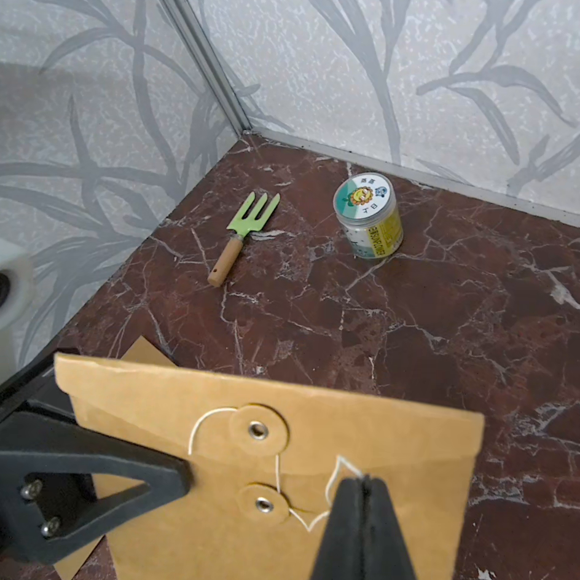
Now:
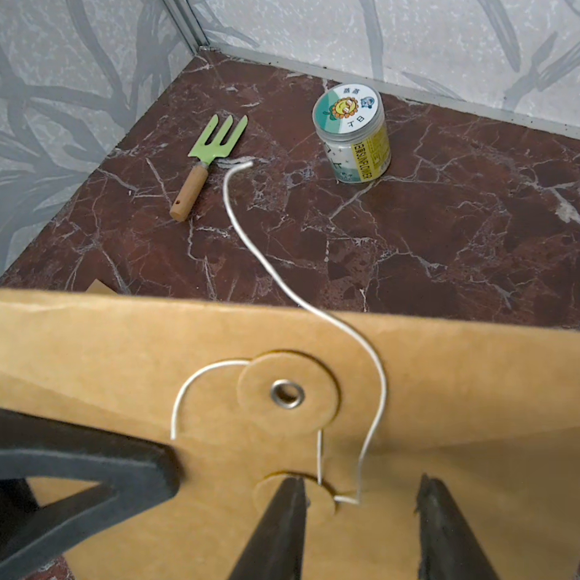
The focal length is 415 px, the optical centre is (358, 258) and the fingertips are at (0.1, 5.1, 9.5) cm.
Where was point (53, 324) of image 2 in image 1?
[128, 380]
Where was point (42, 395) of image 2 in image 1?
[114, 422]
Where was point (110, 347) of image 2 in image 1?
[158, 395]
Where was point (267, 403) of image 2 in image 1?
[246, 435]
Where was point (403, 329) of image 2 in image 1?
[324, 395]
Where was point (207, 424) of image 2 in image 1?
[210, 446]
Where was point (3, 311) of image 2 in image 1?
[100, 371]
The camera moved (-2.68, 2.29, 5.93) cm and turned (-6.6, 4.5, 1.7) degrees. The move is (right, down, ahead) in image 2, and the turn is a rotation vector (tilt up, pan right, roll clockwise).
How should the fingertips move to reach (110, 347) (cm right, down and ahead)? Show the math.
Same point in image 1: (158, 395)
Lens distortion: small, but non-square pixels can throw off triangulation
Depth by eye ~ 9.8 cm
Right of the camera = (x - centre x) * depth / focal length = (110 - 358) * 9.8 / 415 = -5.9 cm
Down from the camera = (y - centre y) * depth / focal length = (347 - 258) * 9.8 / 415 = 2.1 cm
Offset = (right, down, depth) - fingertips = (-5.9, 2.1, 9.8) - (0.1, 5.1, 9.5) = (-6.0, -3.0, 0.3) cm
If I closed now, would that point be between the fingertips? no
